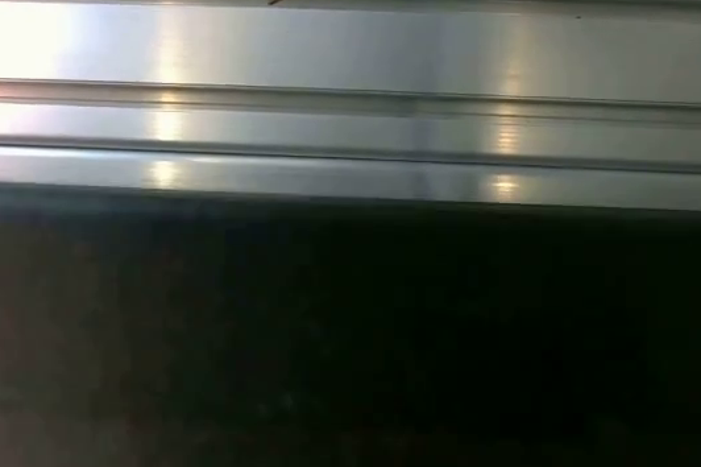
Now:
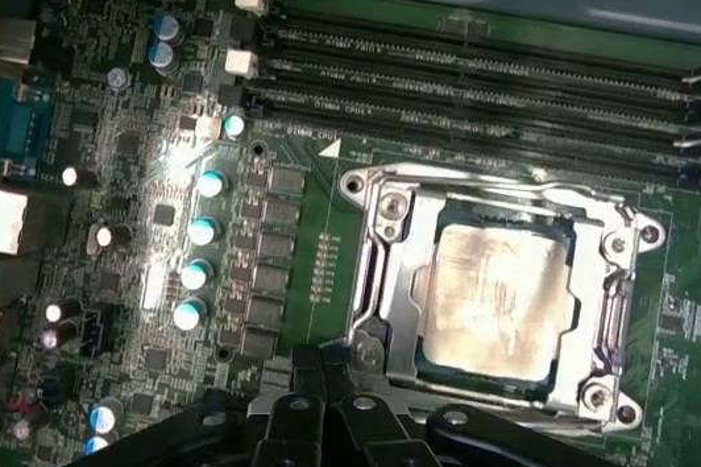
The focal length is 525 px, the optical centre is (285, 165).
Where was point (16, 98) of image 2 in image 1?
out of view
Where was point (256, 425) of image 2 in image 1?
out of view
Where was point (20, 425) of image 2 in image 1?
out of view
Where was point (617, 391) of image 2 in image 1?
out of view
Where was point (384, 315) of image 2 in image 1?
out of view
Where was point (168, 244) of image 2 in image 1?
out of view
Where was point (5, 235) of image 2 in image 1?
out of view
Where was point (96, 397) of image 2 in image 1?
out of view
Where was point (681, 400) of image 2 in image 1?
out of view
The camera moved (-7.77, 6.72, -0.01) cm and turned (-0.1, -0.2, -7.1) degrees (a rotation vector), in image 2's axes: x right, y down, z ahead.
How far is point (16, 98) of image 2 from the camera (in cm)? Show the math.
Match in image 1: out of view, so can't triangulate
Depth: about 16.9 cm
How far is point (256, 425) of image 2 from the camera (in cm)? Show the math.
Match in image 1: out of view, so can't triangulate
Depth: about 10.9 cm
